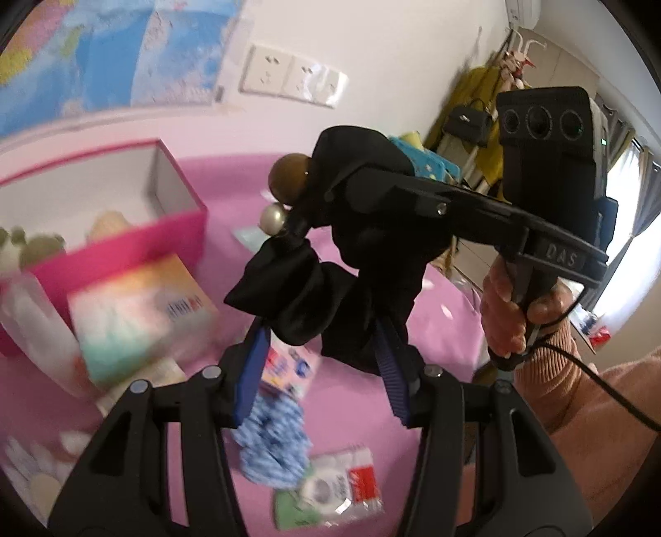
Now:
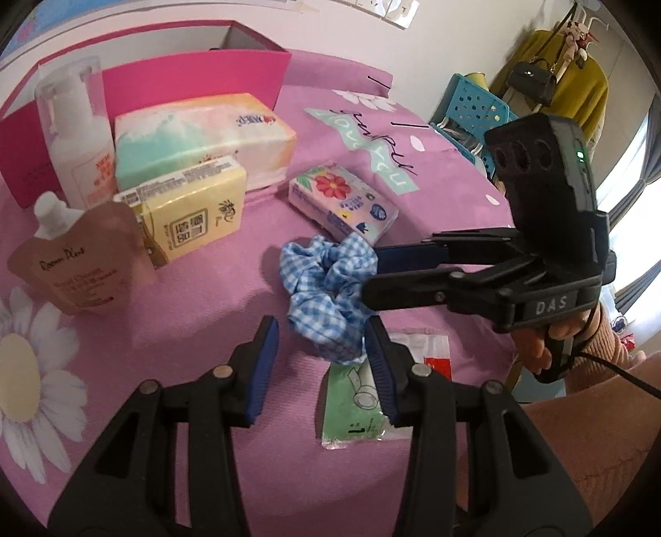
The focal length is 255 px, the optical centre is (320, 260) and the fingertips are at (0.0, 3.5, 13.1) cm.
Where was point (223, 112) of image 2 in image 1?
[154, 301]
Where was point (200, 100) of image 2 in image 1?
[134, 278]
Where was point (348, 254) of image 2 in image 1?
[279, 418]
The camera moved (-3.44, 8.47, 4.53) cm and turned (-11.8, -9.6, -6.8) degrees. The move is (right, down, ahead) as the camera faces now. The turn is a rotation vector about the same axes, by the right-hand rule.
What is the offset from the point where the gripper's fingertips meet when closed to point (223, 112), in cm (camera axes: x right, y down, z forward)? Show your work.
In image 1: (154, 301)
Lens distortion: too large to triangulate
Depth: about 14.8 cm
Right of the camera: about -6.8 cm
Down from the camera: about -10.4 cm
Offset = (right, down, depth) - fingertips = (-6.8, -10.4, 14.8) - (0.0, 3.5, 13.1) = (-6.8, -13.9, 1.7) cm
Is that point where the fingertips would close? no
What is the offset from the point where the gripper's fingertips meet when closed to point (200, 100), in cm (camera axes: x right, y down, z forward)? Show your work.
In image 1: (134, 278)
Lens distortion: too large to triangulate
Depth: about 15.4 cm
Right of the camera: about -9.3 cm
Down from the camera: about -12.5 cm
Offset = (right, down, depth) - fingertips = (-9.3, -12.5, 15.4) - (0.0, 3.5, 13.1) = (-9.3, -16.0, 2.3) cm
Is that point where the fingertips would close? no
